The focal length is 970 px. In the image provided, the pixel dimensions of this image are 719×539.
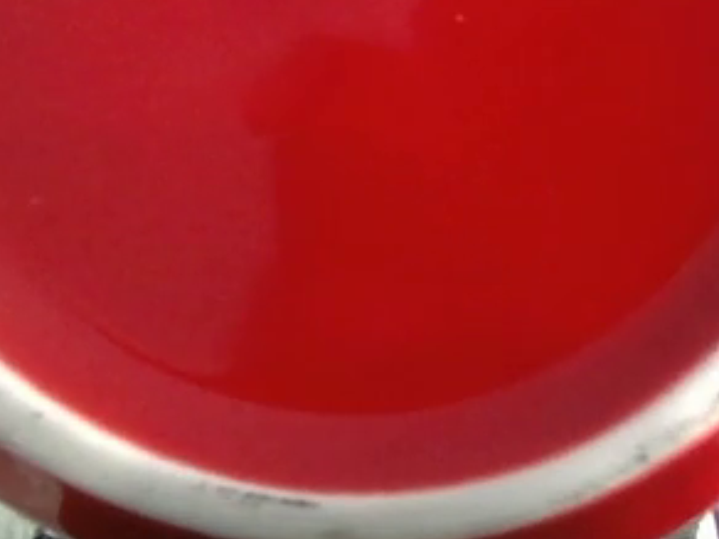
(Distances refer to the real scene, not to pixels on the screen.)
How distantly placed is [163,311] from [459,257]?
20 millimetres

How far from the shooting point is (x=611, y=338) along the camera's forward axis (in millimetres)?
62

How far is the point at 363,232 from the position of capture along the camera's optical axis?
2.55 inches

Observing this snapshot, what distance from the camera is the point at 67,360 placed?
67 millimetres

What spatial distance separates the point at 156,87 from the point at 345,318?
20 mm

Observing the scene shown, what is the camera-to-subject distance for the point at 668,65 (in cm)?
6.1

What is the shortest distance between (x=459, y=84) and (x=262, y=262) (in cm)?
1.8

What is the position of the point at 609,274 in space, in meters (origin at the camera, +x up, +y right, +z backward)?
(0.000, 0.016, -0.062)

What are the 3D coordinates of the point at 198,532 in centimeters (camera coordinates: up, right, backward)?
(-1.7, -1.0, -6.3)

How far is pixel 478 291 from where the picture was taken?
64 millimetres

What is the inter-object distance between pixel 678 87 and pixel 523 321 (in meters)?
0.018

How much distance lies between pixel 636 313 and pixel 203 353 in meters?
0.029

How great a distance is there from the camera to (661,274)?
0.062 metres

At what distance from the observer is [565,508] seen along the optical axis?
0.059 m

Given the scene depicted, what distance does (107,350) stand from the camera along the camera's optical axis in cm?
6.8

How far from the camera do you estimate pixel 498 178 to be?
63 millimetres

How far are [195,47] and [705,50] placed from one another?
1.34 inches

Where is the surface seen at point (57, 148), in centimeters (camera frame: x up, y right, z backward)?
(0.8, -2.0, -6.9)
